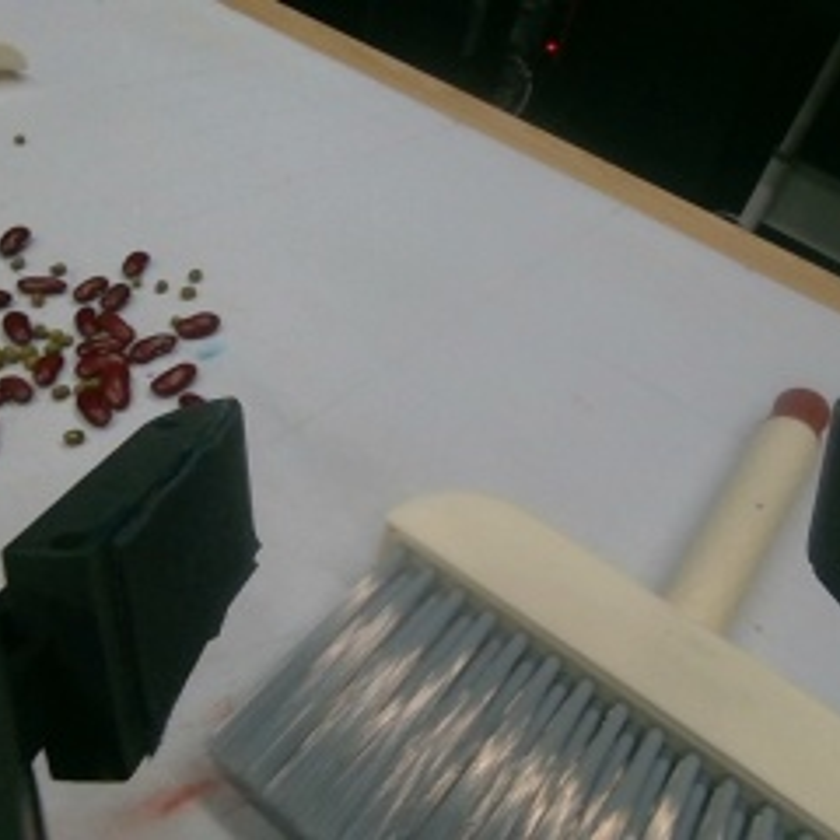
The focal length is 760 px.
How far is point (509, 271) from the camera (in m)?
0.355
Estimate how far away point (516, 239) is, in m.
0.380
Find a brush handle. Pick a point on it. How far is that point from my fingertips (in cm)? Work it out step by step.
Where the fingertips would meet: at (531, 463), depth ≈ 11.2 cm
Brush handle: at (775, 470), depth ≈ 28.1 cm
Forward = object depth - fingertip depth = 28.1 - 11.2 = 16.9 cm
Right of the fingertips ≈ 10.4 cm
Down from the fingertips ≈ 1.3 cm
Straight-line distance = sqrt(forward^2 + right^2 + down^2) = sqrt(16.9^2 + 10.4^2 + 1.3^2) = 19.9 cm
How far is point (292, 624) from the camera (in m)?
0.196
